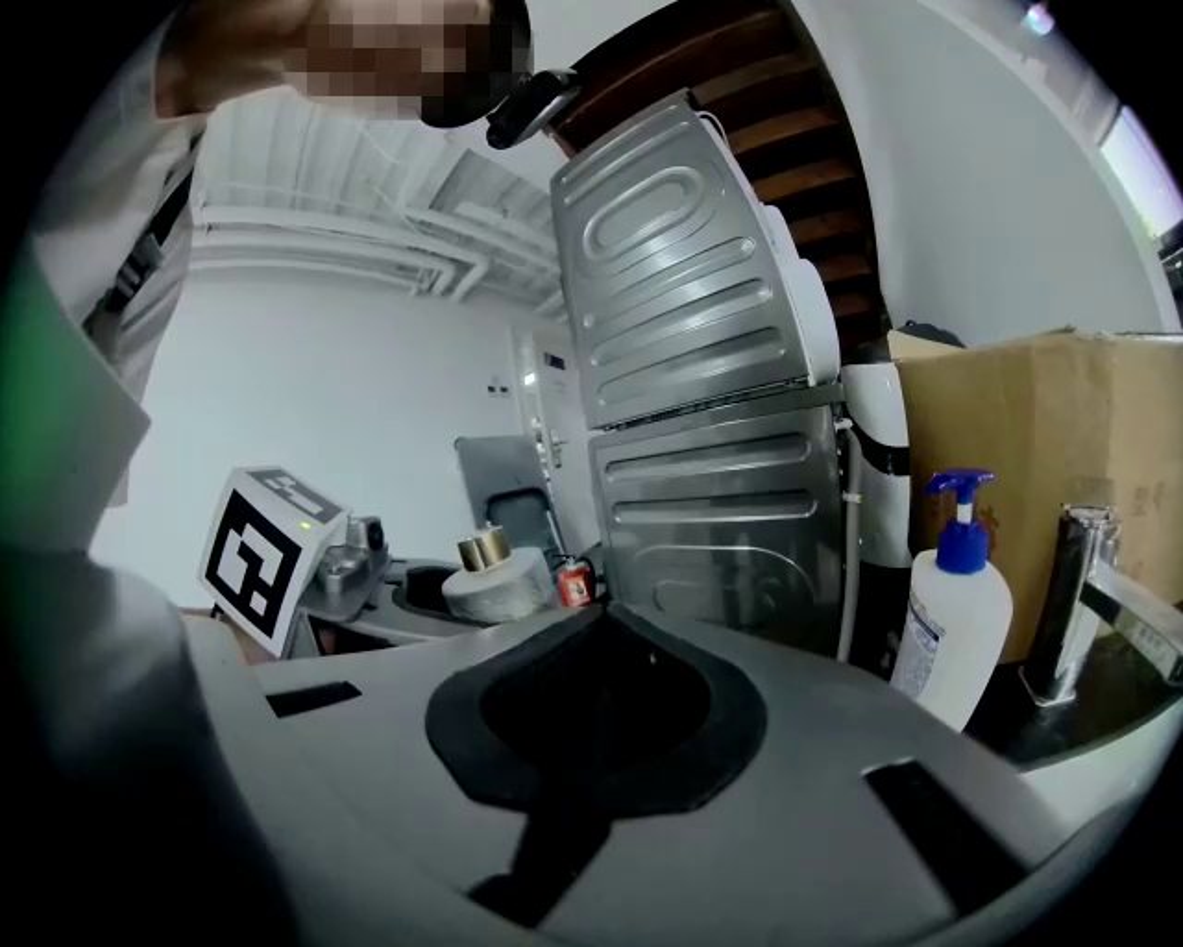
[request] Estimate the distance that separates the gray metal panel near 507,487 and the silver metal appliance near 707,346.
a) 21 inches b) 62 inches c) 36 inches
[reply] b) 62 inches
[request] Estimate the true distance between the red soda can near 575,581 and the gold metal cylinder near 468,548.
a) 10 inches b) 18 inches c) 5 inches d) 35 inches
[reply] d) 35 inches
